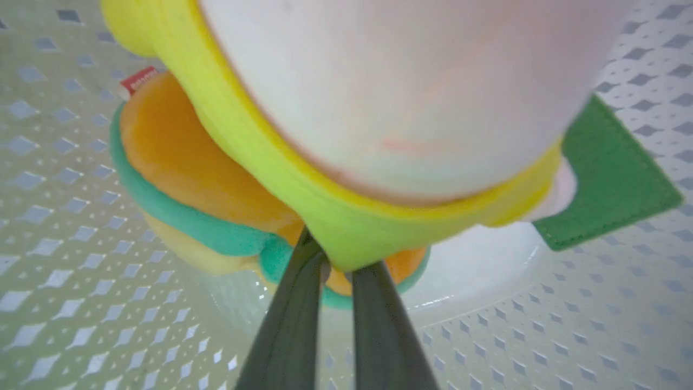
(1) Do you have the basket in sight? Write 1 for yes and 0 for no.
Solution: 1
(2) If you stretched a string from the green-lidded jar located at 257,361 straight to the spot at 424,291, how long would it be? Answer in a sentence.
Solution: I can't answer that: there isn't a green-lidded jar in the photo.
